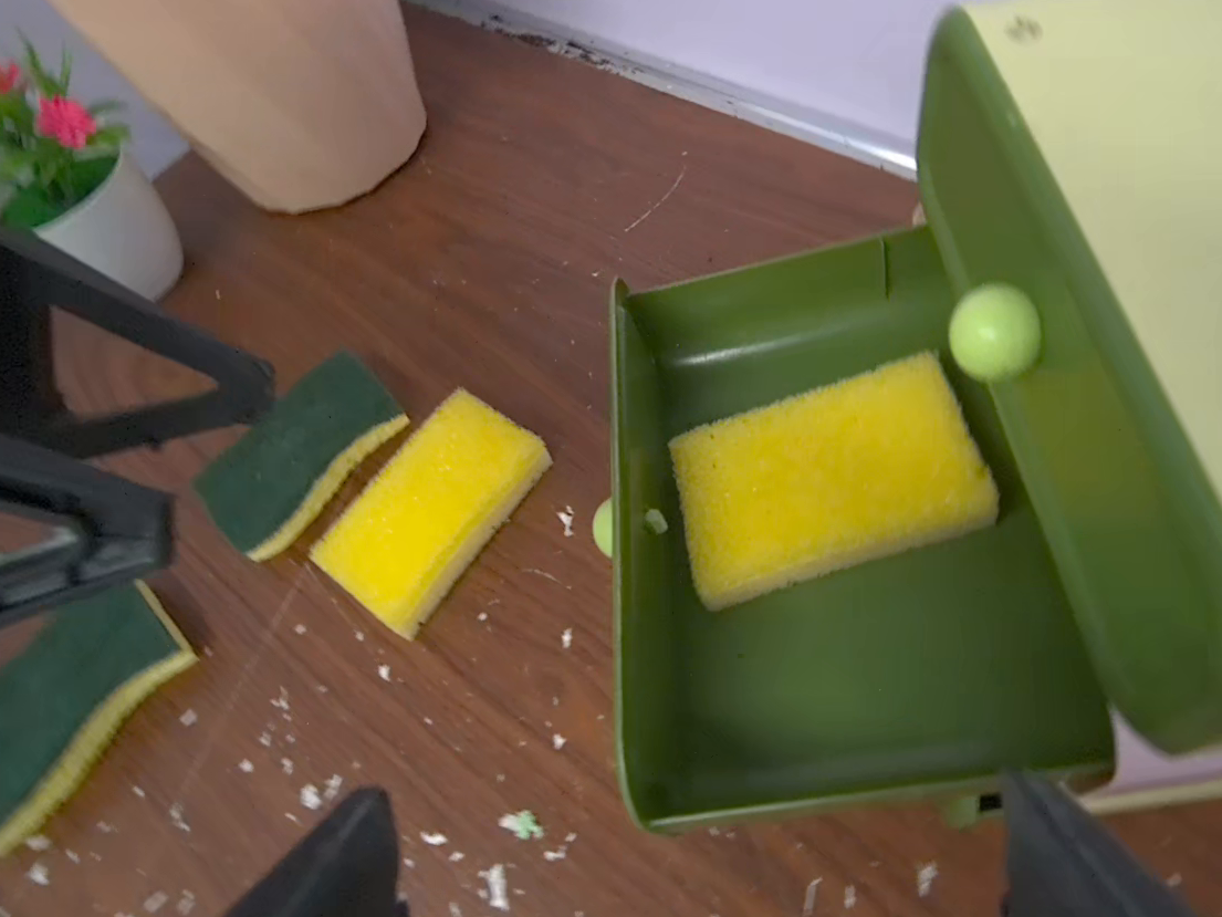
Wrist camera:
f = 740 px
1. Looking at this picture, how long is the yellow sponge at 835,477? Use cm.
11.8 cm
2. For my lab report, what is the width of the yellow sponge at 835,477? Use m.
0.070 m
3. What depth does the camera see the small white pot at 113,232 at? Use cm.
49.8 cm
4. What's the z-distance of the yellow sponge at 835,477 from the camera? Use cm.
29.8 cm
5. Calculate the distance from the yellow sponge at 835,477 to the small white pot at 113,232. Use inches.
19.7 in
